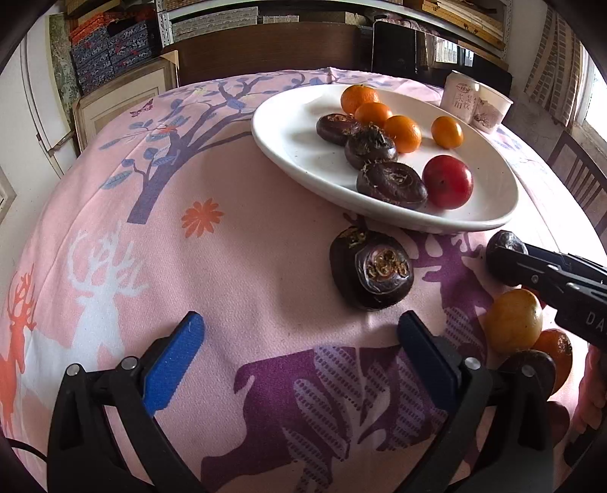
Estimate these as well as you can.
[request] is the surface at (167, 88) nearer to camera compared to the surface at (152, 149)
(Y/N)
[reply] N
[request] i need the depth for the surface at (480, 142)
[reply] approx. 18.9cm
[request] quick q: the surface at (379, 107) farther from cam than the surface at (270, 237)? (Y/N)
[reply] Y
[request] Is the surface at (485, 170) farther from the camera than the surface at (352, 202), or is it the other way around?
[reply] the surface at (485, 170)
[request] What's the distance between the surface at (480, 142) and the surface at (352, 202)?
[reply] approx. 22.1cm
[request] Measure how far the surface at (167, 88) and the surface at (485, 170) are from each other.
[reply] approx. 112.7cm
